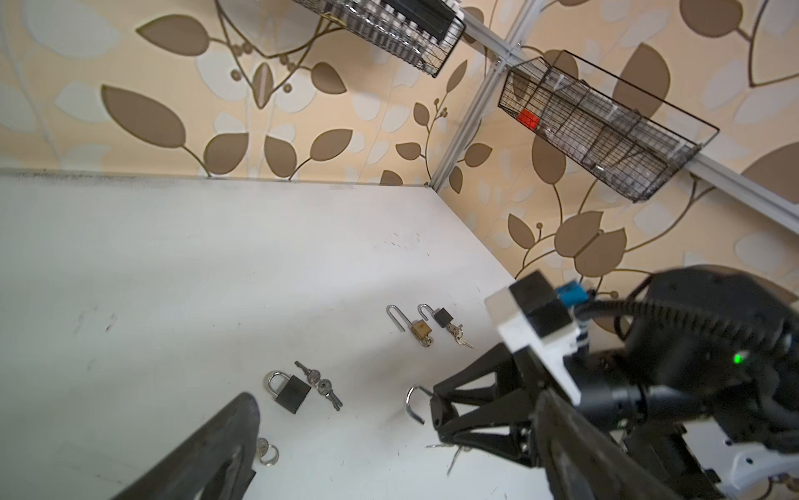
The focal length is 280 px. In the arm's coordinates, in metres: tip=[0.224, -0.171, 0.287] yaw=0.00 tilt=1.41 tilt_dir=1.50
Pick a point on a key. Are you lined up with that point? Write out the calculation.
Key: pixel (312, 373)
Where the gripper would land if lowered straight down: below the image
Offset right in the image ≈ -0.001 m
Offset up in the image ≈ 0.158 m
Image right, in the arm's axes = (cos(yaw), sin(yaw)) = (cos(0.00), sin(0.00)) = (1.000, 0.000)
Image up, in the arm's axes = (-sin(yaw), cos(yaw)) = (0.000, 1.000)
Move = offset right × image right + offset up × image up = -0.001 × (1.000, 0.000) + 0.158 × (0.000, 1.000) = (-0.001, 0.158) m
New position = tip + move = (0.224, -0.171) + (-0.001, 0.158) = (0.223, -0.013) m
Length of the move = √((-0.001)² + 0.158²) = 0.158 m
Lined up (within 0.02 m)? 0.158 ≥ 0.02, so no
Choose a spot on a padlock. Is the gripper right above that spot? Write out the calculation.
Padlock: pixel (289, 398)
Where the gripper would land if lowered straight down: below the image
Offset right in the image ≈ -0.020 m
Offset up in the image ≈ 0.121 m
Image right, in the arm's axes = (cos(yaw), sin(yaw)) = (cos(0.00), sin(0.00)) = (1.000, 0.000)
Image up, in the arm's axes = (-sin(yaw), cos(yaw)) = (0.000, 1.000)
Move = offset right × image right + offset up × image up = -0.020 × (1.000, 0.000) + 0.121 × (0.000, 1.000) = (-0.020, 0.121) m
New position = tip + move = (0.224, -0.171) + (-0.020, 0.121) = (0.204, -0.050) m
Length of the move = √((-0.020)² + 0.121²) = 0.123 m
Lined up (within 0.02 m)? 0.123 ≥ 0.02, so no
